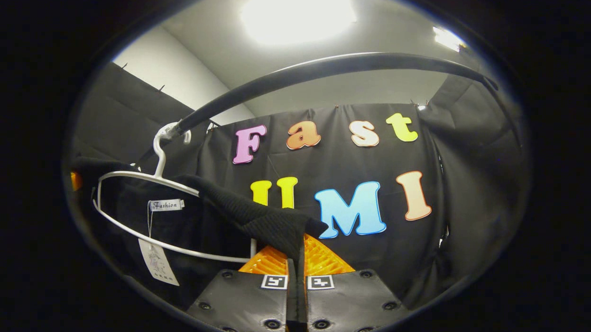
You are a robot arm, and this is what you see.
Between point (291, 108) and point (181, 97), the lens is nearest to point (181, 97).
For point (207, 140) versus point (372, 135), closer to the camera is point (372, 135).
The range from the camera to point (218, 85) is 2.0 metres.
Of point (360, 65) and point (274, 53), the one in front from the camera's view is point (360, 65).
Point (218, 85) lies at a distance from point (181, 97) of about 0.8 metres.
